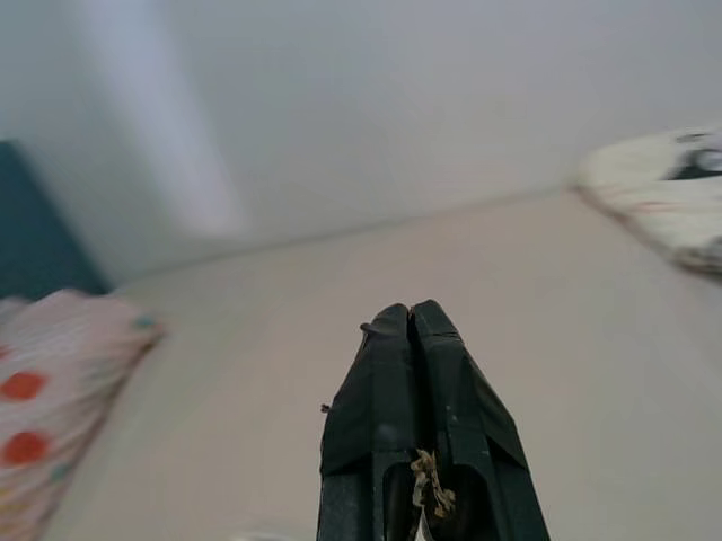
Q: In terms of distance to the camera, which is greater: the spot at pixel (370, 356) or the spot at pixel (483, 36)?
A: The spot at pixel (483, 36)
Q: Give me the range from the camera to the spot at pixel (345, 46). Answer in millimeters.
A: Approximately 915 mm
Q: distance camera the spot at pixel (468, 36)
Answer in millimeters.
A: Approximately 890 mm
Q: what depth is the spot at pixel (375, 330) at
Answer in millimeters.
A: Approximately 87 mm
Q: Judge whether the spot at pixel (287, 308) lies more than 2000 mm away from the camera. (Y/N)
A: N
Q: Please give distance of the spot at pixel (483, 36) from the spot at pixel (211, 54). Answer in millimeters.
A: Approximately 551 mm
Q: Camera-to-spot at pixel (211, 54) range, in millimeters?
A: Approximately 948 mm
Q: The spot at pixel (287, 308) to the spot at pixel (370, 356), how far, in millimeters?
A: Approximately 831 mm
